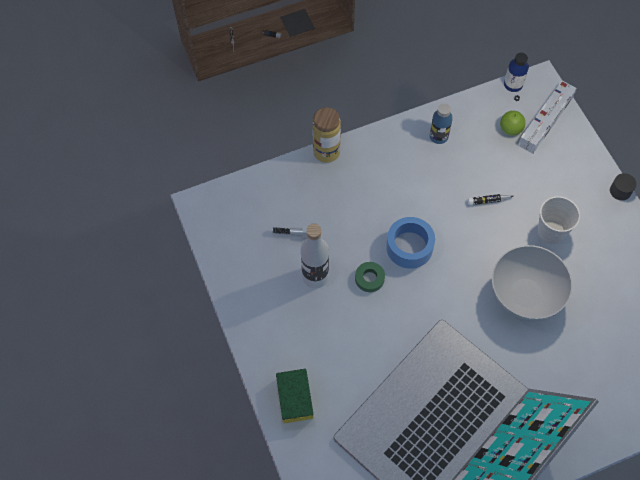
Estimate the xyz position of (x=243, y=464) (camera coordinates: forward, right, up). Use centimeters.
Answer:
(274.7, -23.0, -67.5)

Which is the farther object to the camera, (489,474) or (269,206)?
(269,206)

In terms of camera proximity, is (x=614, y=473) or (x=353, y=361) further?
(x=614, y=473)

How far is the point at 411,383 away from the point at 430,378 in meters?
0.04

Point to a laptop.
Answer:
[458, 418]

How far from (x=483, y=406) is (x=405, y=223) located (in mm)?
439

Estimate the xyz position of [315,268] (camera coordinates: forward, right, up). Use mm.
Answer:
(1945, -10, -61)

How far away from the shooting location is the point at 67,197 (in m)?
3.16

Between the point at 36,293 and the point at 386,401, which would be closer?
the point at 386,401

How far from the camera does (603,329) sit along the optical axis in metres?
1.99

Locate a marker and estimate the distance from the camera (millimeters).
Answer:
[487,199], 2118 millimeters

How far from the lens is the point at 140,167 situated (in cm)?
320.7

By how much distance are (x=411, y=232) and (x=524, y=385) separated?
429 mm

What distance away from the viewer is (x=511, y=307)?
200.4cm

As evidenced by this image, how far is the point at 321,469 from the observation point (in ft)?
6.12

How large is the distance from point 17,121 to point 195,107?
2.107ft

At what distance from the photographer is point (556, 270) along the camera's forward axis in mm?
2014

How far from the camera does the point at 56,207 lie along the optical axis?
3140 millimetres

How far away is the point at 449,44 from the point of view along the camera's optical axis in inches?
135.05
